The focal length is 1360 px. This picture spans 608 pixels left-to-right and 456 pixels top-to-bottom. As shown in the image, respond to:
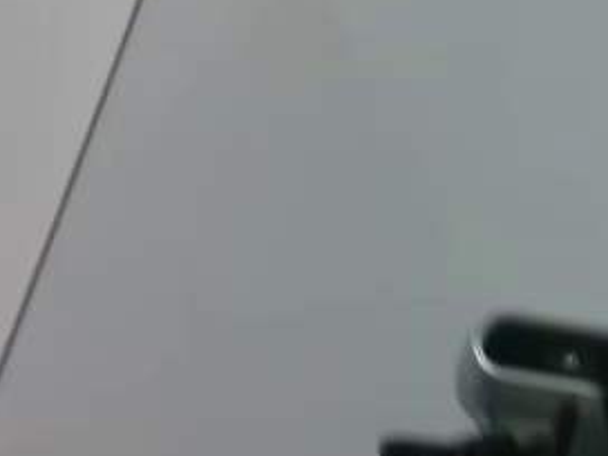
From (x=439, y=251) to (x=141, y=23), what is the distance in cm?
27.0

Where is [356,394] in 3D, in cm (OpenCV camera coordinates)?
(3.3, 10.5, 85.3)

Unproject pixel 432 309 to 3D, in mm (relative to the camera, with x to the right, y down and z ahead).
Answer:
(83, 53, 877)

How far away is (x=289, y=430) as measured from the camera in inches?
33.21

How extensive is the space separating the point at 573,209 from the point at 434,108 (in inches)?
4.73

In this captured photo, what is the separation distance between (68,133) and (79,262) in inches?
3.53

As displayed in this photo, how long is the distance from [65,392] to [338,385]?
166 millimetres

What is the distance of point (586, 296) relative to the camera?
2.901ft

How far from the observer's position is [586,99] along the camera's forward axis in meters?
0.950

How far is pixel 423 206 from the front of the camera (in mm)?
909

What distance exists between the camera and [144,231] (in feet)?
2.950

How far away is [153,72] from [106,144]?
6.4 centimetres

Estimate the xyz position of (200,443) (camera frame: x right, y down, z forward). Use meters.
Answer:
(-0.063, 0.132, 0.840)

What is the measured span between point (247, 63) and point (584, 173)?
9.73 inches

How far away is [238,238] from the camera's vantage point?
0.898 m

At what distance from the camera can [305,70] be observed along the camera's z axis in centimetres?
95.9

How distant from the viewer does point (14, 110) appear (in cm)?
84.8

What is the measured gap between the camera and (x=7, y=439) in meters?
0.840
